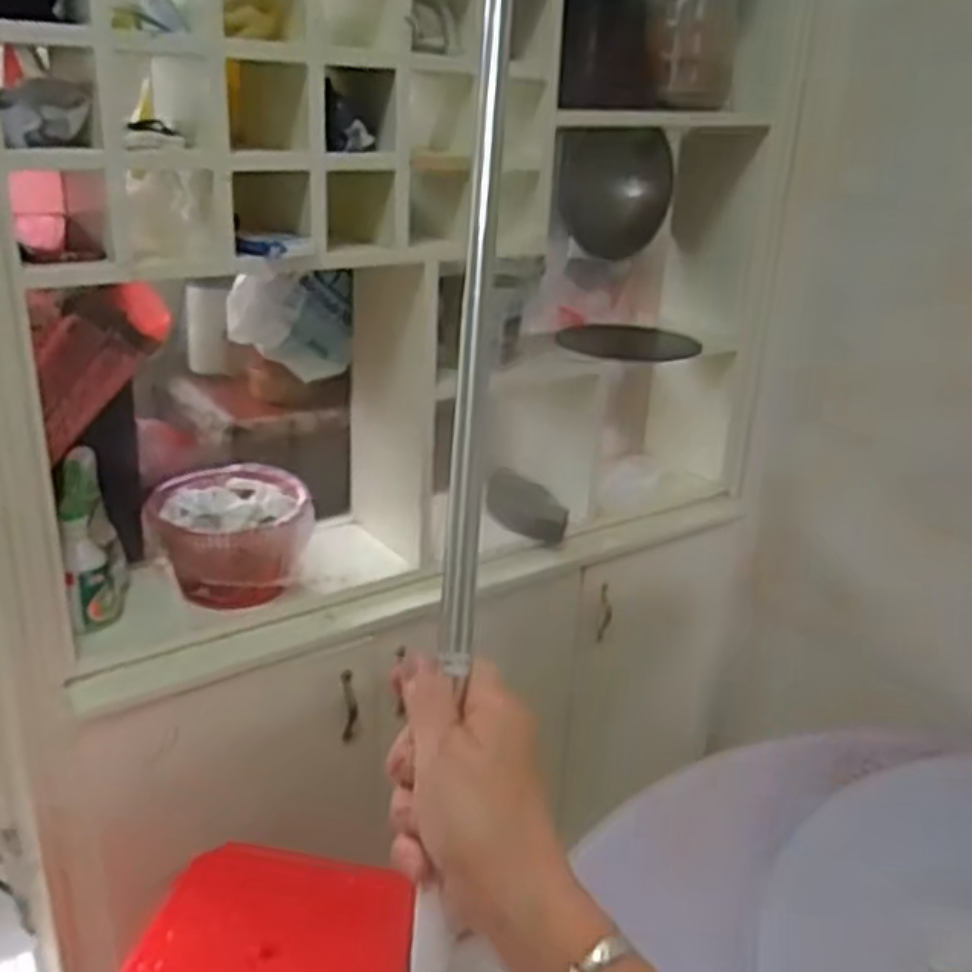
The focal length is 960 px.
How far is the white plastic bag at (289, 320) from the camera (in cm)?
148.7
